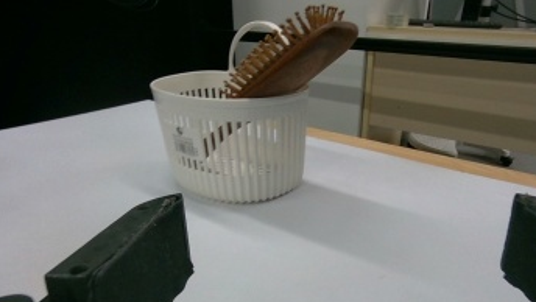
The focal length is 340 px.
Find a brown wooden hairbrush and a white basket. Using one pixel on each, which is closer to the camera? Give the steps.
Brown wooden hairbrush: at (296, 50), depth ≈ 24.3 cm
White basket: at (232, 137), depth ≈ 28.6 cm
Comparison: 24.3 < 28.6
Closer: brown wooden hairbrush
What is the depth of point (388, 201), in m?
0.329
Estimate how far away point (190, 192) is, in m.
0.339
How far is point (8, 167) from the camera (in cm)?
38.4
